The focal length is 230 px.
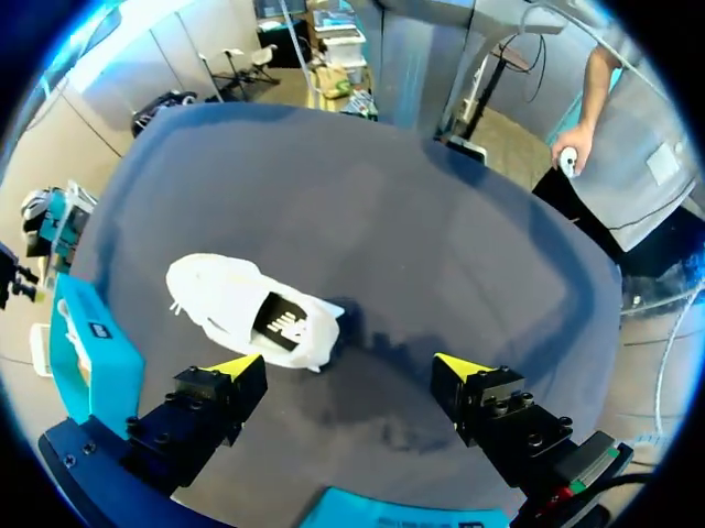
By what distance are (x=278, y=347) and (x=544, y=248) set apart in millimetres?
488

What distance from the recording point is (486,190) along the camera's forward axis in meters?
0.365

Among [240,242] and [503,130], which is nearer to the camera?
[240,242]

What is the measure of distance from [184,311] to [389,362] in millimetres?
343

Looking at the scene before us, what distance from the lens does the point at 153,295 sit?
0.332m

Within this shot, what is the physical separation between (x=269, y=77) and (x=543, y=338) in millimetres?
2684

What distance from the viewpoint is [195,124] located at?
45.3cm

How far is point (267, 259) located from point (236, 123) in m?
0.380

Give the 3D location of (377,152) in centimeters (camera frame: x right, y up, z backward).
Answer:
(5.0, 21.6, -38.9)

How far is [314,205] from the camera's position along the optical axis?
1.191ft

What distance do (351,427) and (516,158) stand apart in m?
1.994

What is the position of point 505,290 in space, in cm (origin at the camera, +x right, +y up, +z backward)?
(25.0, -3.4, -31.6)

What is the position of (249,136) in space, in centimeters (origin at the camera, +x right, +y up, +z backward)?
(-22.1, 29.1, -41.6)

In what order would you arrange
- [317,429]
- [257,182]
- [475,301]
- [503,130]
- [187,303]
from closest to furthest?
[187,303], [317,429], [475,301], [257,182], [503,130]

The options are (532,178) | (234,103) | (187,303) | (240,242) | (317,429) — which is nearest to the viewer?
(187,303)

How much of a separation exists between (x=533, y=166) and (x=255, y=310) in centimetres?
211.5

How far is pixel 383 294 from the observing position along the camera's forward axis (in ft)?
1.059

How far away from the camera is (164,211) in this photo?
37.9 centimetres

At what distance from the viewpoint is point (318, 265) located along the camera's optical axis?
337mm

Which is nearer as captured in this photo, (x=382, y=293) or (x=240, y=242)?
(x=382, y=293)

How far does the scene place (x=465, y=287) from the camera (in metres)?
0.321

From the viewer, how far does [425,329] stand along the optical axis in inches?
12.11

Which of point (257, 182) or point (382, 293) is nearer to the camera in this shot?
point (382, 293)
